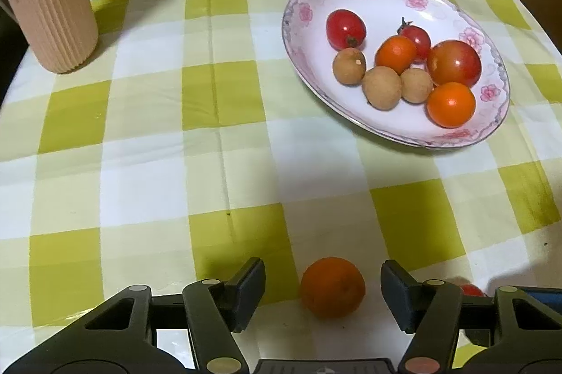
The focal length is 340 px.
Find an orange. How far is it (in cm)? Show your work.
Pixel: (333, 287)
Opposite edges: (299, 292), (365, 283)
Size in the image = √((365 − 299)² + (292 − 283)²) = 67 px
True size ≈ 3.4 cm
Distance = focal length × true size / size in the image = 340 × 3.4 / 67 = 17.3 cm
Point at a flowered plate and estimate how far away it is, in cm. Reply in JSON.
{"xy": [308, 7], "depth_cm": 23.4}
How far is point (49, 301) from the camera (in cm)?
13.6
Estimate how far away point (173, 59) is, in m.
0.219
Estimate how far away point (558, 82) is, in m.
0.301
